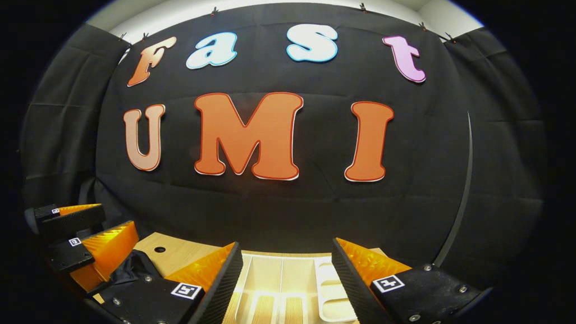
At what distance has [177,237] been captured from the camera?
2.219 ft

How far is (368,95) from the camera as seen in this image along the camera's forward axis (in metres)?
0.541

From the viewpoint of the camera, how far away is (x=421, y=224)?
0.629 meters

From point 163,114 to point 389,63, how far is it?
35.16 inches

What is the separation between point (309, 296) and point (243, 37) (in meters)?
1.012

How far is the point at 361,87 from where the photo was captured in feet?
1.764

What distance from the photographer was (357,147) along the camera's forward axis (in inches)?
22.41

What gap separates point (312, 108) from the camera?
0.548 m

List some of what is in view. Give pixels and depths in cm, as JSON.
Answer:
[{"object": "white bookshelf", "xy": [283, 297], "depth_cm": 39.8}]

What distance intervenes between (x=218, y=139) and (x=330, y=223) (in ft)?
1.746

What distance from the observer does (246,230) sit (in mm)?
653

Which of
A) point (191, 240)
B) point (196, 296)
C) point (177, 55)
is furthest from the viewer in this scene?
point (191, 240)

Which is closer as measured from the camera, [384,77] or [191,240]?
[384,77]

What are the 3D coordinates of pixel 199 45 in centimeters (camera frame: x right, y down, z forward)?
(-34.7, -54.4, 52.3)

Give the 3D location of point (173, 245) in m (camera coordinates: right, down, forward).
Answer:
(-0.517, 0.429, 0.620)

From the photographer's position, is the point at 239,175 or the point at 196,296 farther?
the point at 239,175

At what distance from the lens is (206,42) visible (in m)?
0.522

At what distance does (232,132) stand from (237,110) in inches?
3.26
